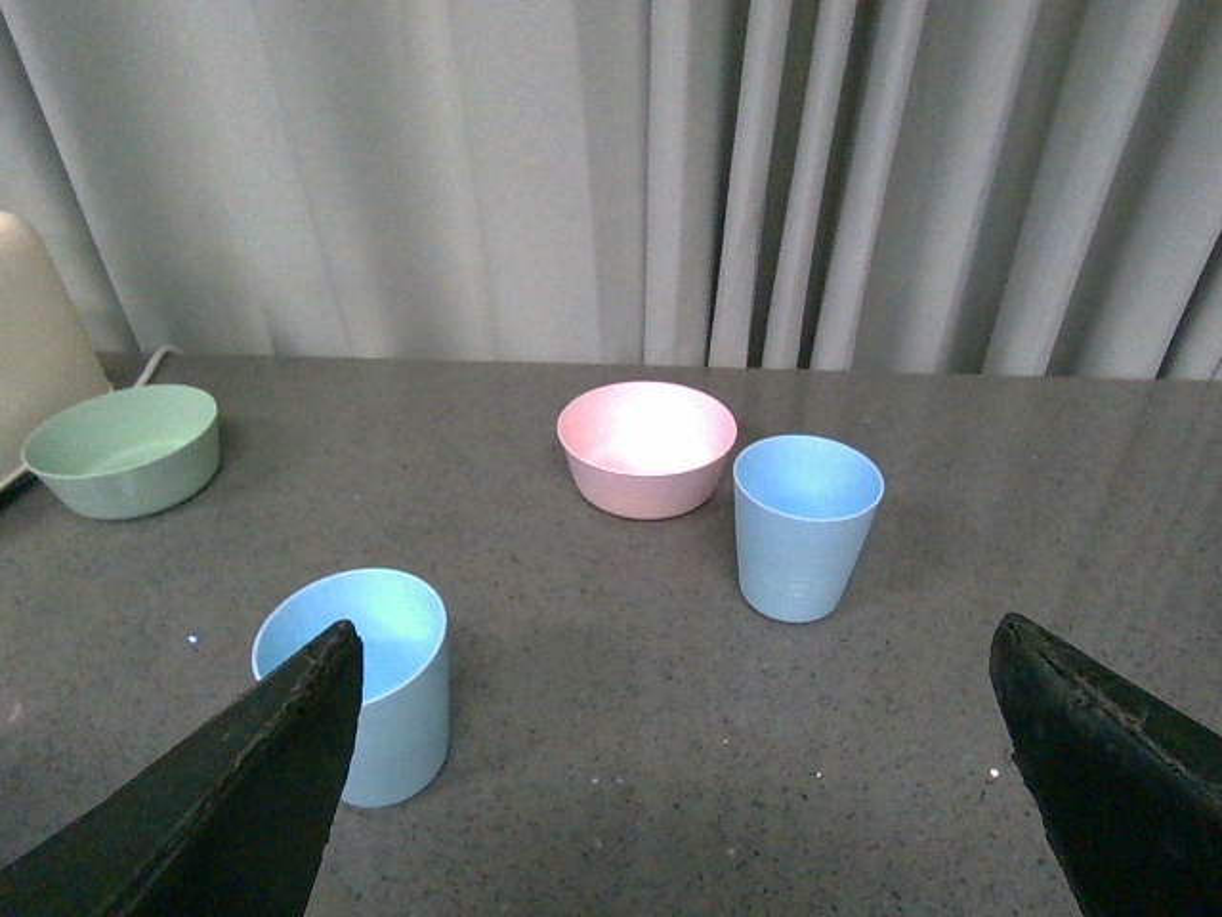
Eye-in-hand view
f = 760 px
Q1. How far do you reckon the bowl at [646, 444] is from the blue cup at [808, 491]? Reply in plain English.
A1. My estimate is 15.5 centimeters.

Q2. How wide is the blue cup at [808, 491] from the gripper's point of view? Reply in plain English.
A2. Something like 6.7 centimeters.

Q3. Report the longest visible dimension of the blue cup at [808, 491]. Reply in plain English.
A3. I'd put the blue cup at [808, 491] at 10.3 centimeters.

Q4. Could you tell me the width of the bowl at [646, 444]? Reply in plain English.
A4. My estimate is 11.1 centimeters.

